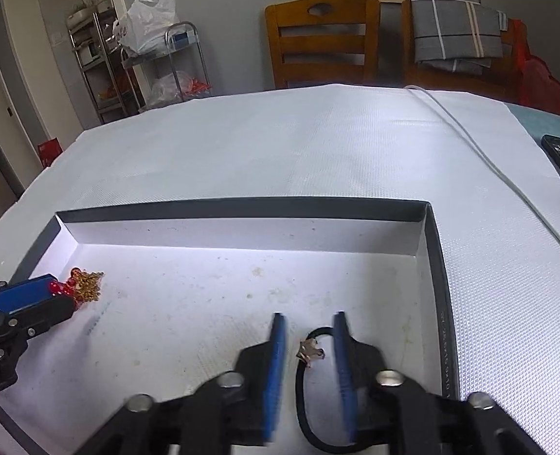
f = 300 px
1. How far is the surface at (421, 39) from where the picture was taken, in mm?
The surface at (421, 39) lies at roughly 714 millimeters from the camera.
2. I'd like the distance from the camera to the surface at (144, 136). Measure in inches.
The surface at (144, 136) is at a depth of 15.8 inches.
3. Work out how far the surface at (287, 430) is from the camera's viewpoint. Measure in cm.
From the lens, the surface at (287, 430) is about 10.9 centimeters away.
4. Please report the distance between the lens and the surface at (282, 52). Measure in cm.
The camera is separated from the surface at (282, 52) by 96.9 centimeters.
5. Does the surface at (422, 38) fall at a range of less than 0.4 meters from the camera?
No.
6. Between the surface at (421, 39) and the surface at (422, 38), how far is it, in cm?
The vector from the surface at (422, 38) to the surface at (421, 39) has a length of 0.4 centimeters.
